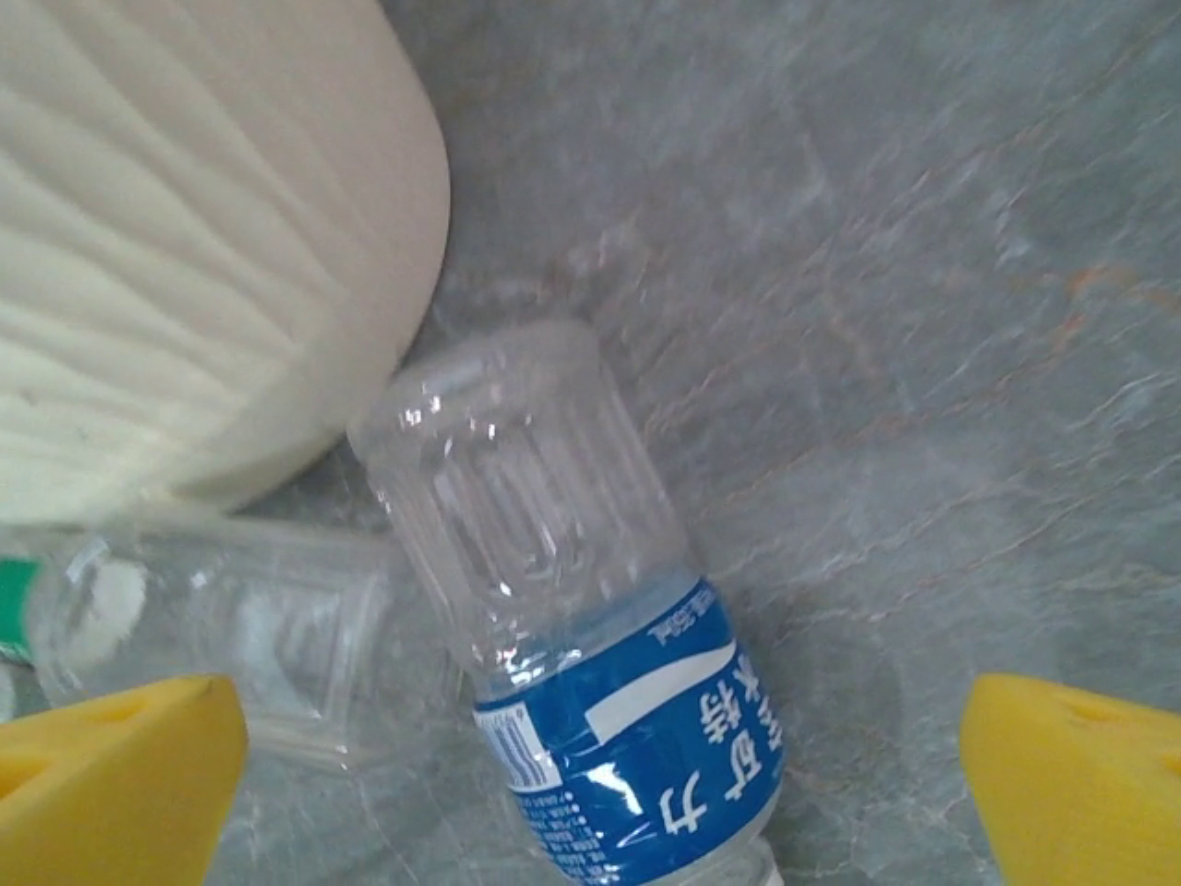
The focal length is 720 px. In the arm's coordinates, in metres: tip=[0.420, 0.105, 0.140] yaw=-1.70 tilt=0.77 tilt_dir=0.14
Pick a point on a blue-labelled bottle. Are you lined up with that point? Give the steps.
Blue-labelled bottle: at (554, 534)
Spot straight below the gripper: (669, 685)
Gap right in the image: about -0.021 m
Gap up in the image: about 0.030 m
Image right, in the arm's axes = (cos(yaw), sin(yaw)) = (cos(-1.70), sin(-1.70)) = (-0.129, -0.992)
Image up, in the arm's axes = (-sin(yaw), cos(yaw)) = (0.992, -0.129)
Move = gap right * image right + gap up * image up = -0.021 * (-0.129, -0.992) + 0.030 * (0.992, -0.129) = (0.032, 0.017) m
Goal = tip + move = (0.420, 0.105) + (0.032, 0.017) = (0.452, 0.122) m
Distance to move = sqrt(0.032^2 + 0.017^2) = 0.036 m
Lined up (within 0.02 m)? 0.036 >= 0.02, so no
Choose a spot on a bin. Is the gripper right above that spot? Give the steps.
Bin: at (203, 239)
Spot straight below the gripper: (669, 685)
Gap right in the image: about -0.093 m
Gap up in the image: about 0.092 m
Image right, in the arm's axes = (cos(yaw), sin(yaw)) = (cos(-1.70), sin(-1.70)) = (-0.129, -0.992)
Image up, in the arm's axes = (-sin(yaw), cos(yaw)) = (0.992, -0.129)
Move = gap right * image right + gap up * image up = -0.093 * (-0.129, -0.992) + 0.092 * (0.992, -0.129) = (0.103, 0.080) m
Goal = tip + move = (0.420, 0.105) + (0.103, 0.080) = (0.523, 0.185) m
Distance to move = sqrt(0.103^2 + 0.080^2) = 0.130 m
Lined up (within 0.02 m)? 0.130 >= 0.02, so no
